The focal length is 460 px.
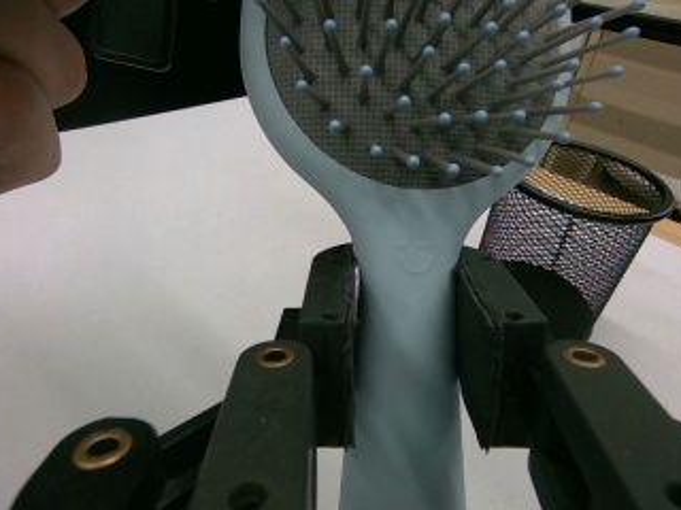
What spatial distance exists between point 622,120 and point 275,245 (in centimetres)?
132.5

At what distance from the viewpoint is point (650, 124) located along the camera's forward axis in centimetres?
122.9

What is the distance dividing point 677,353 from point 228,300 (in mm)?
276

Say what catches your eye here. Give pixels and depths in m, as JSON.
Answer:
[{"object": "hairbrush", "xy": [411, 192], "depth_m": 0.091}]

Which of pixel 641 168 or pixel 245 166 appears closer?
pixel 641 168

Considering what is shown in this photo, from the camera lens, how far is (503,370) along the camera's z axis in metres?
0.074

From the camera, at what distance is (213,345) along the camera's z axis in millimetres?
253

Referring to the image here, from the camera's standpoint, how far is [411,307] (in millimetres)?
90

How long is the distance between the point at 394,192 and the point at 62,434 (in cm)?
19.7

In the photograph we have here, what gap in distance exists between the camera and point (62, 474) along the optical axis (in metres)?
0.054

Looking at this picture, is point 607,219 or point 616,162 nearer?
point 607,219

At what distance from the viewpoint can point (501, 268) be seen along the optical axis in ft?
0.302

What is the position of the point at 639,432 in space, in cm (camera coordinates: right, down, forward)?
(3.6, 2.1, 5.3)

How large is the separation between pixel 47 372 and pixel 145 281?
76 mm

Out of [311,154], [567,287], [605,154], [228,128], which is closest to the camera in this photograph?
[311,154]

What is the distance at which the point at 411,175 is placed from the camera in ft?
0.297

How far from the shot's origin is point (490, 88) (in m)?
0.088

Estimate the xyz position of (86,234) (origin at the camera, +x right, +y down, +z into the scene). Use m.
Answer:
(-0.174, -0.014, 0.324)
